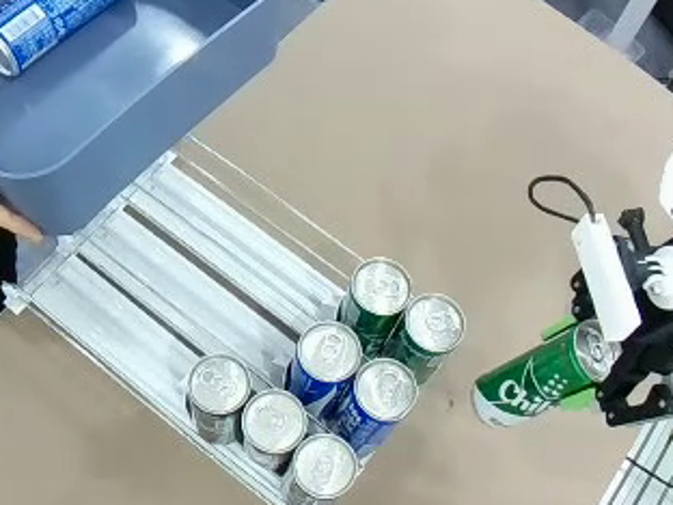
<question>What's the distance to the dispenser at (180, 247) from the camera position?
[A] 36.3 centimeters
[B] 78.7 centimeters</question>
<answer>[B]</answer>
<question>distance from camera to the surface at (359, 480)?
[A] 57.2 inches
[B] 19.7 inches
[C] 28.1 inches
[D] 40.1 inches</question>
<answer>[C]</answer>
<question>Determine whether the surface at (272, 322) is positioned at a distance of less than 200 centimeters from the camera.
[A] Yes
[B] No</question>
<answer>[A]</answer>
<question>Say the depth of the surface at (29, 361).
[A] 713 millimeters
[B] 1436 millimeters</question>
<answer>[A]</answer>
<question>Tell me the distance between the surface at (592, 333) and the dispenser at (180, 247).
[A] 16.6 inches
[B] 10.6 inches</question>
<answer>[A]</answer>
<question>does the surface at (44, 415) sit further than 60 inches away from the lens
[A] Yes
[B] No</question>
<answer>[B]</answer>
